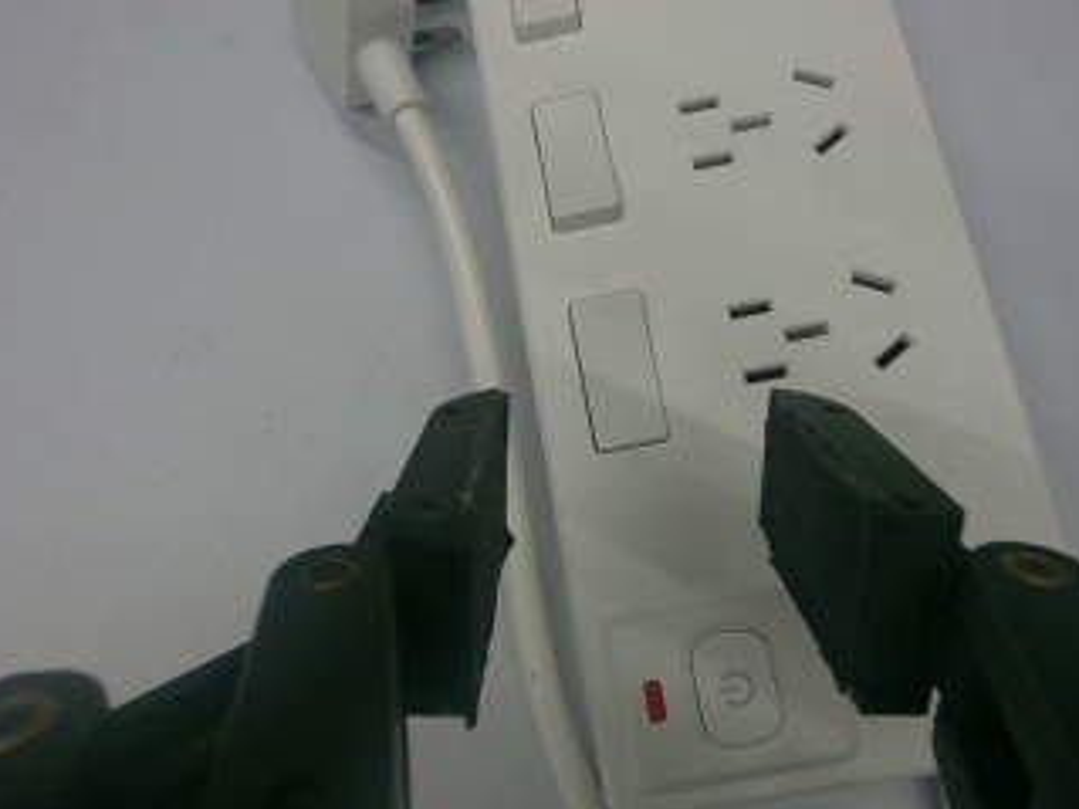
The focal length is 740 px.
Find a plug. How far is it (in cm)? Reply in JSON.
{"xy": [346, 38], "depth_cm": 15.6}
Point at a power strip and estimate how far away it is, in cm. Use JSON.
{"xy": [742, 262], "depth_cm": 13.8}
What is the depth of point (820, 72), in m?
0.145
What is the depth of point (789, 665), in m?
0.122
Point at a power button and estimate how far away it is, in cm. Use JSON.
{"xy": [739, 695], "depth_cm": 12.1}
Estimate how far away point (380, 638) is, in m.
0.062
